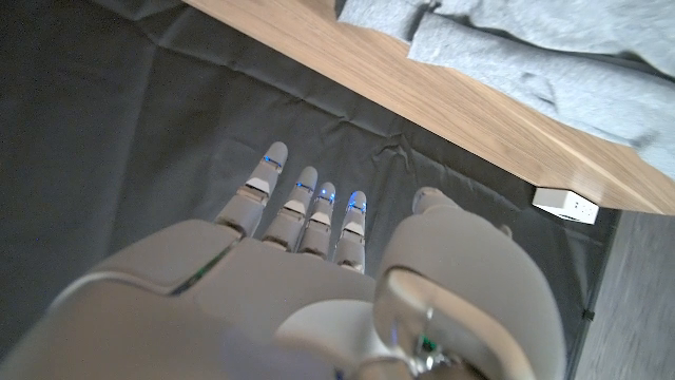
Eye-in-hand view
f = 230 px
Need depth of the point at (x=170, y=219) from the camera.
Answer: About 32.8 centimeters.
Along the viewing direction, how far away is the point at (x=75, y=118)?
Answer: 28.7 centimeters, roughly.
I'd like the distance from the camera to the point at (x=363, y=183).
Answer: Around 42.4 centimeters.
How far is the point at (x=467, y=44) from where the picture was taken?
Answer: Around 19.4 centimeters.
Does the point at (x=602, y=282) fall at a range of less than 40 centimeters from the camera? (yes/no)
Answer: no
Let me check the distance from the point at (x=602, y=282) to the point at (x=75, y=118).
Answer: About 125.0 centimeters, straight-line.
